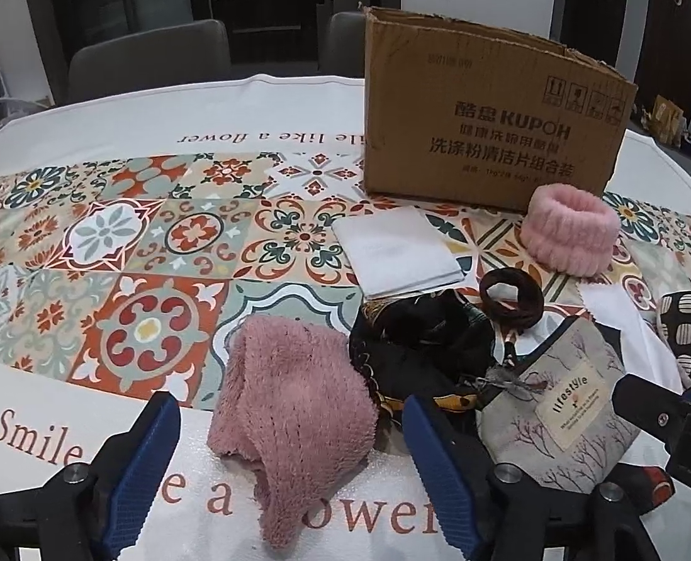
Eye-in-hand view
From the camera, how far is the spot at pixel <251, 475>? I'd estimate 16.6 centimeters.
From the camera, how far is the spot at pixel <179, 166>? I'd estimate 36.7 centimeters.
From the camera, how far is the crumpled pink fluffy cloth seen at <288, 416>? I'd estimate 14.9 centimeters.
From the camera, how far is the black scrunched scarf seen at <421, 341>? I'd estimate 18.5 centimeters.
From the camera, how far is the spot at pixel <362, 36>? I'd estimate 60.7 centimeters.
